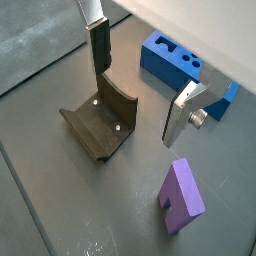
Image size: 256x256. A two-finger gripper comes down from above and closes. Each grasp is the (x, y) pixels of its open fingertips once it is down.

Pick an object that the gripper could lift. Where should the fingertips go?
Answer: [[160, 218], [197, 172]]

